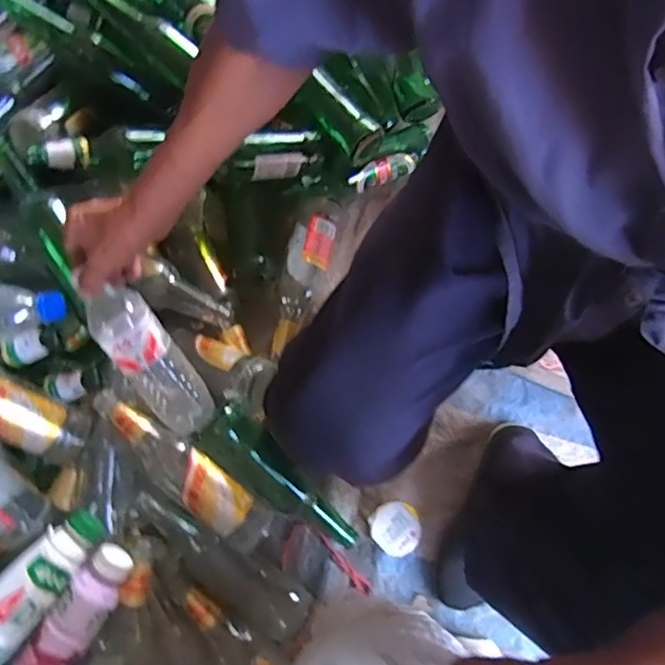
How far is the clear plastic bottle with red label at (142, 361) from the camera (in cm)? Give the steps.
Opposite edges: (97, 293), (200, 429)
True size ~ 20.2 cm
Size in the image = sqrt((200 - 97)**2 + (429 - 293)**2) = 171 px
Focal length ~ 560 px
Distance = focal length * true size / size in the image = 560 * 20.2 / 171 = 66.2 cm
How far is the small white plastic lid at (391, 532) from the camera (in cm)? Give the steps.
Opposite edges: (394, 500), (394, 557)
True size ~ 7.8 cm
Size in the image = 557 - 500 = 57 px
Distance = focal length * true size / size in the image = 560 * 7.8 / 57 = 76.6 cm
